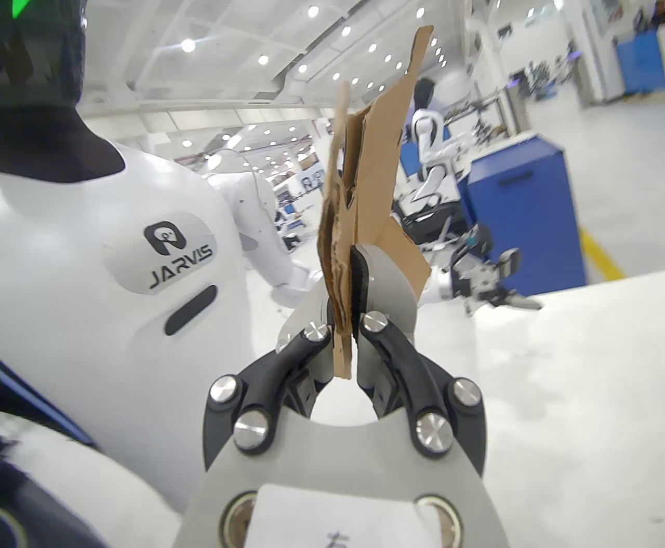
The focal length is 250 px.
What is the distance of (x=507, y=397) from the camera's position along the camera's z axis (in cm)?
46.6

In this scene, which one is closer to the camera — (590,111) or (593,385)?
(593,385)

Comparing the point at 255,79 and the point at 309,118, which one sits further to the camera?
the point at 309,118

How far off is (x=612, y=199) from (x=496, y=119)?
78.25 inches

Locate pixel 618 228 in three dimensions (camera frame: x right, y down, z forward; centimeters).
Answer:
(194.9, -27.4, 170.0)

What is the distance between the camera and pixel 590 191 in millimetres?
2297

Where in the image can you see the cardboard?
(369, 171)

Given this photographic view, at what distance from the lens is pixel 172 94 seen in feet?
13.613

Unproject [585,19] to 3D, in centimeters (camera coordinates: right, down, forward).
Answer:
(385.3, -397.2, 350.2)

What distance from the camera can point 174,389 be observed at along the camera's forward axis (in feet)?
0.785

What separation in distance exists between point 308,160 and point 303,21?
262.7 cm

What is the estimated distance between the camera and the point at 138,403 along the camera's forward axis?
213mm

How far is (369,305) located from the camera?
0.321 feet

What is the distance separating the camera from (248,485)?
0.168 ft

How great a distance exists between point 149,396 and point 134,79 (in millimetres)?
5268

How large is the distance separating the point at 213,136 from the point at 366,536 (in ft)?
20.975

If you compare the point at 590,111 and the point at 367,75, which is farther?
the point at 367,75

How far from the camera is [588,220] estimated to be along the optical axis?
6.401ft
